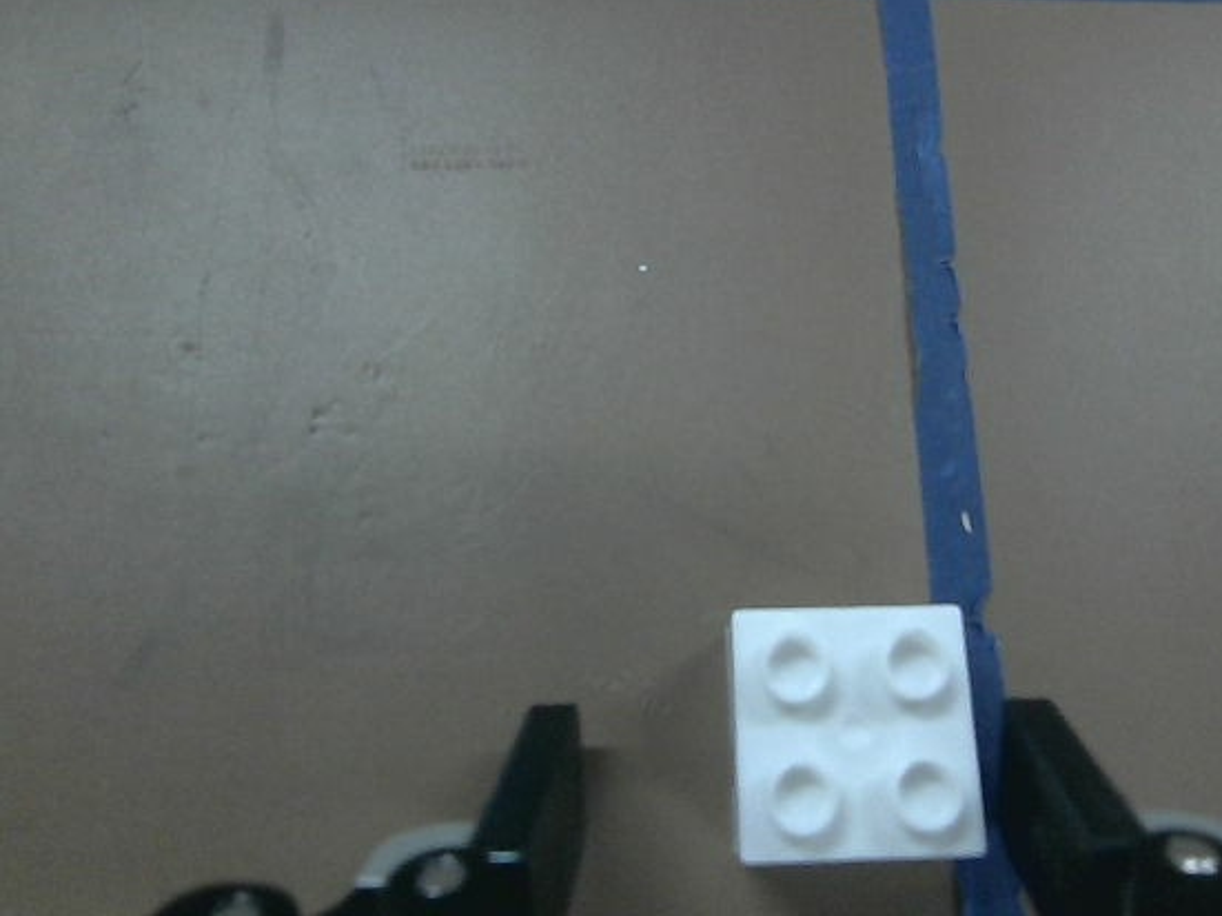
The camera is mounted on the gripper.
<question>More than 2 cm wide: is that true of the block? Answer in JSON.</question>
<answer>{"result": true}</answer>
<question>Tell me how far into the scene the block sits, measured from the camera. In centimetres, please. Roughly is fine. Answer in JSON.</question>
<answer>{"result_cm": 14}</answer>
